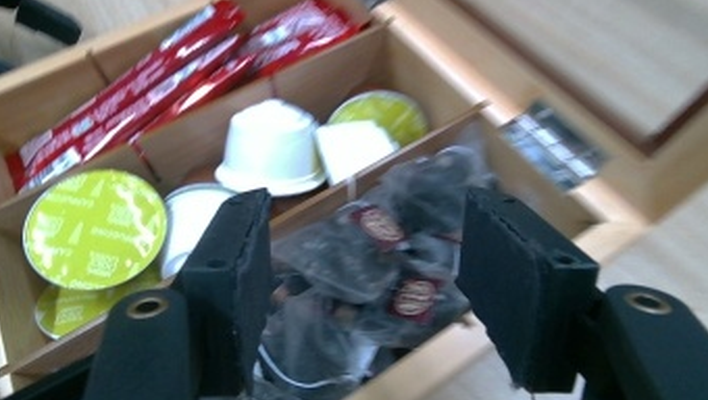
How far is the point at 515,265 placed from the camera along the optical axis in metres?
0.081

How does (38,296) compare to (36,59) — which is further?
(36,59)

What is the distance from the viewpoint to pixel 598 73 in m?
0.312

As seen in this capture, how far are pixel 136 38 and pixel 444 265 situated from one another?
0.192 m

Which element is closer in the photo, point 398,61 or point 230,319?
point 230,319

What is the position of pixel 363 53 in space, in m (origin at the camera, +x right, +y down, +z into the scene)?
(0.005, -0.076, 0.234)

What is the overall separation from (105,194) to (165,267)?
4.0 cm

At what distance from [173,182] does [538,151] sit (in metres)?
0.169

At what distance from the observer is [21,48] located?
0.331 metres

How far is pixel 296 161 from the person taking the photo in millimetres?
200

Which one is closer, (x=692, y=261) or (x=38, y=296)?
(x=38, y=296)

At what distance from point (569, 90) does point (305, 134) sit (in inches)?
4.36

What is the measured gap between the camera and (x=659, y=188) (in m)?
0.170

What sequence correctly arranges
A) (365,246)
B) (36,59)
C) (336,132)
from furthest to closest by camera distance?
(36,59) > (336,132) > (365,246)

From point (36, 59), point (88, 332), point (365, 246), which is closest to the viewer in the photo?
point (88, 332)

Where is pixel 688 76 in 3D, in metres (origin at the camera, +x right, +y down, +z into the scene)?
(0.222, -0.083, 0.310)

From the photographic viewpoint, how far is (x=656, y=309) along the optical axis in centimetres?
6.7

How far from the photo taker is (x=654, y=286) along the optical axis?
238mm

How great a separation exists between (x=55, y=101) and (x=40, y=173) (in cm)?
4.3

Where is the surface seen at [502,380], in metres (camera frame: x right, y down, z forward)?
(0.068, 0.083, 0.215)

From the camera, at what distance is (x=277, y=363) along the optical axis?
0.165 metres

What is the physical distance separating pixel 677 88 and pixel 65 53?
36.9 centimetres

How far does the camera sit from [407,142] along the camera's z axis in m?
0.224
